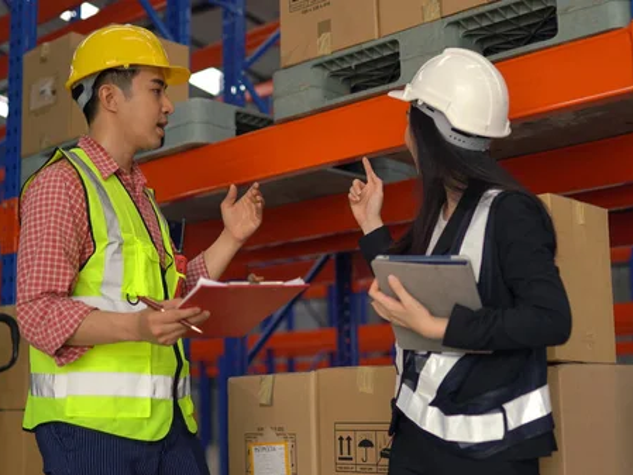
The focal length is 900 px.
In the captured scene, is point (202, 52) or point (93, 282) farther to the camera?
point (202, 52)

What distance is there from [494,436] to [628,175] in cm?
187

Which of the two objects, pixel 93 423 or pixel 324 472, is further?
pixel 324 472

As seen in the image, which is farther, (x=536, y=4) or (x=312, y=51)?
(x=312, y=51)

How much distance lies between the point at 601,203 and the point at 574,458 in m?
2.10

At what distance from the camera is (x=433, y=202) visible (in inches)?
84.0

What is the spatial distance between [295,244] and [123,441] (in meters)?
3.67

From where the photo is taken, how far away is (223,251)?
2.87 metres

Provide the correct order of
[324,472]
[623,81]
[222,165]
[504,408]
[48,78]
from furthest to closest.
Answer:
1. [48,78]
2. [222,165]
3. [324,472]
4. [623,81]
5. [504,408]

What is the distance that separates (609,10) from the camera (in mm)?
2439

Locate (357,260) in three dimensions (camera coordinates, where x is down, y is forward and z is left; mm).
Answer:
(157, 6274, -285)

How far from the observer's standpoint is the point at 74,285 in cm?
230

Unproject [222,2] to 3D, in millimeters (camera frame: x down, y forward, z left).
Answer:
(-1684, 6421, 676)

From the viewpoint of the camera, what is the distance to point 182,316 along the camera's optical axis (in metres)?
2.09

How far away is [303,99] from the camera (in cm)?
319

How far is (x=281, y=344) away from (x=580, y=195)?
692 centimetres

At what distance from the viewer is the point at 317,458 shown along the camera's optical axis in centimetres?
296

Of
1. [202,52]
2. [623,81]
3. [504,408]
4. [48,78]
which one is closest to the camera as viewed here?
[504,408]

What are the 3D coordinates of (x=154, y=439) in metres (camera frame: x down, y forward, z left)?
(0.51, 2.26, 0.41)

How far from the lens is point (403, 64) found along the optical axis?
9.39ft

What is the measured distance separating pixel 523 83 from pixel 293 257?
11.4 ft

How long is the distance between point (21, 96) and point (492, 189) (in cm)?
320

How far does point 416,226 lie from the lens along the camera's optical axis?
7.16 ft
